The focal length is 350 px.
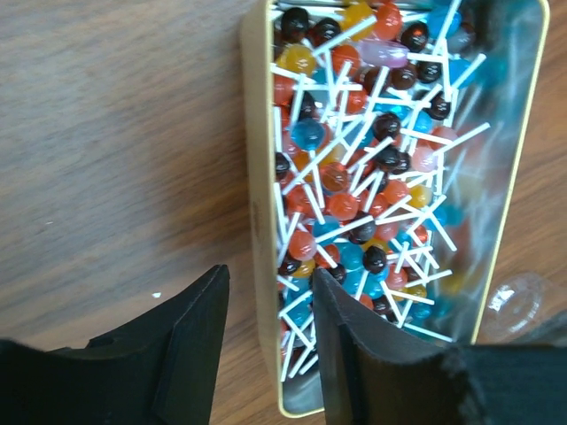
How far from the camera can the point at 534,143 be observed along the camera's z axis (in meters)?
0.220

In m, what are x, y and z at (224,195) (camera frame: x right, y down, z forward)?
(-0.032, -0.010, 0.172)

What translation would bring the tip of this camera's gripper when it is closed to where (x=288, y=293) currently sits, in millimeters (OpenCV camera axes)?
(8, 17, 34)

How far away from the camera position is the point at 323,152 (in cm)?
15.6

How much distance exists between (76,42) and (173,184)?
0.220 ft

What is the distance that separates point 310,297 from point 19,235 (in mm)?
141

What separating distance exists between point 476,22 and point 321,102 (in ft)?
0.275

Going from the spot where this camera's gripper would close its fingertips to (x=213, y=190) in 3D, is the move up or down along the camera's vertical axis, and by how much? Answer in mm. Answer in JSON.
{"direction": "up", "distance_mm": 36}

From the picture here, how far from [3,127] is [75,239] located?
0.176 feet

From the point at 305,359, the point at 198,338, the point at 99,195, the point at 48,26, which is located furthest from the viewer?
the point at 305,359

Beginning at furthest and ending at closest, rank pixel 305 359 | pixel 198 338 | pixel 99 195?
1. pixel 305 359
2. pixel 99 195
3. pixel 198 338

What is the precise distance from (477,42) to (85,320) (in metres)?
0.237

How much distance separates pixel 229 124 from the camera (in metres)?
0.161

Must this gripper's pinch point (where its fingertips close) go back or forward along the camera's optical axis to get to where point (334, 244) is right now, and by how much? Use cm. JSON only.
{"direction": "forward", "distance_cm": 3.4}

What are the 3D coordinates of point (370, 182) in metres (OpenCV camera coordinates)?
(0.041, -0.016, 0.175)

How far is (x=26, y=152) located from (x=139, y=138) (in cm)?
4.5

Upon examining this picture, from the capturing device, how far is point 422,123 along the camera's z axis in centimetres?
17.0

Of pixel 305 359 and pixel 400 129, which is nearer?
pixel 400 129

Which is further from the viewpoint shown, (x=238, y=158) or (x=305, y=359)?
(x=305, y=359)

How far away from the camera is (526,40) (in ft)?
0.469

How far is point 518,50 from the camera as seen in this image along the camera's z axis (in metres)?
0.147

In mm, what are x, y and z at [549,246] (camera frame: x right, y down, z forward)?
(200, 24, 262)

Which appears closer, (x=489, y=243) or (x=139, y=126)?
(x=139, y=126)

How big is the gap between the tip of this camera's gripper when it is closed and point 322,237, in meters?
0.035

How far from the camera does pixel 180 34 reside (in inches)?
5.60

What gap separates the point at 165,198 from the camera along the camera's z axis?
6.47 inches

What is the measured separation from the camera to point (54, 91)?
13.7 cm
